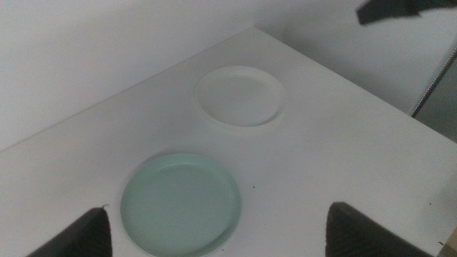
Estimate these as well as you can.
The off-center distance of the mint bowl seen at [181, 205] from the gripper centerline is 0.04 meters left.
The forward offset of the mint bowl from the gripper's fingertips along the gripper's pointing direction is 0.38 meters.
